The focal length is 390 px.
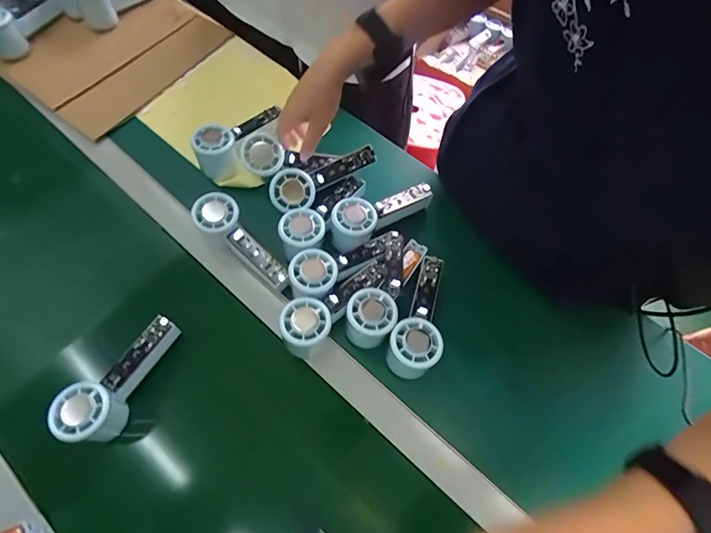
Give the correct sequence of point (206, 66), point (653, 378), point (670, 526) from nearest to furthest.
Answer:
1. point (670, 526)
2. point (653, 378)
3. point (206, 66)

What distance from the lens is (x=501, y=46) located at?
1.280 metres

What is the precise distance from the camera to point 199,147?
20.95 inches

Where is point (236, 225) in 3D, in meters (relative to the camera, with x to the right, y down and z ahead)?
(-0.151, -0.052, 0.491)

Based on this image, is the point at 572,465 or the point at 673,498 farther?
the point at 572,465

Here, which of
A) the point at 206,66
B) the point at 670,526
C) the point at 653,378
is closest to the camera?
the point at 670,526

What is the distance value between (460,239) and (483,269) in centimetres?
5.1

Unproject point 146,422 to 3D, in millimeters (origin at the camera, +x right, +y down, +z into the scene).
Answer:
(-271, 201, 492)

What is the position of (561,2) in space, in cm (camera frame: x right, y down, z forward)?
(13.2, -16.9, 25.5)

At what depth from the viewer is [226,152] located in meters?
0.541

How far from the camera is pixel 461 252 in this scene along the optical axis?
0.538 metres

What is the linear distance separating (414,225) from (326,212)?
0.138m

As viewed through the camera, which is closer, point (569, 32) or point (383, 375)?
point (569, 32)

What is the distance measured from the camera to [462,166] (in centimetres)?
53.4

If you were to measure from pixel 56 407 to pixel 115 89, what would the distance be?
0.558 m

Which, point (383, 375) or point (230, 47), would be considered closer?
point (383, 375)

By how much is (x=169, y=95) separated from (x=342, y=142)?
0.967ft

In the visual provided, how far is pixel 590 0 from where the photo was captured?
9.28 inches

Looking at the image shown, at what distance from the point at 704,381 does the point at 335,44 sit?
545 millimetres

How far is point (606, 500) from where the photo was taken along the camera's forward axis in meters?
0.267

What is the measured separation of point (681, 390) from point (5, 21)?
42.46 inches

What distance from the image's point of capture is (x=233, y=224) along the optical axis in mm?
490

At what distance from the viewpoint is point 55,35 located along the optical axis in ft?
2.272
